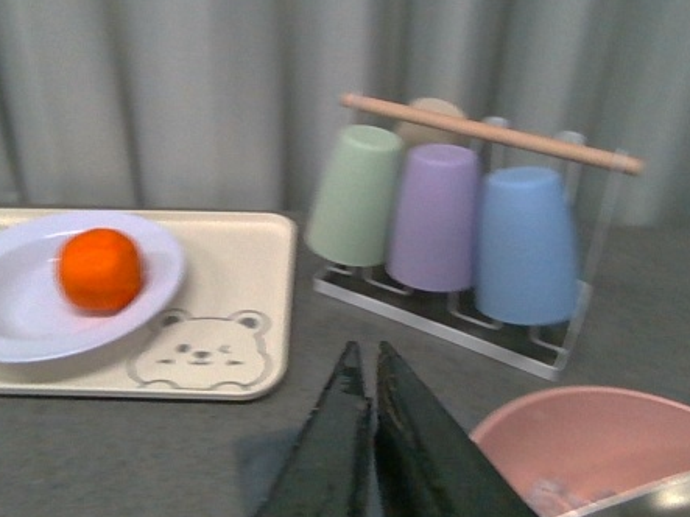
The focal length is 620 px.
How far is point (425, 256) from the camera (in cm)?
50.3
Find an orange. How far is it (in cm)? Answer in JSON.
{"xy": [100, 268], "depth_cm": 52.7}
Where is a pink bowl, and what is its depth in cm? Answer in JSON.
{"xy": [573, 447], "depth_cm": 37.7}
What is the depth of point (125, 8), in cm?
63.7
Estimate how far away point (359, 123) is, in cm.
56.4
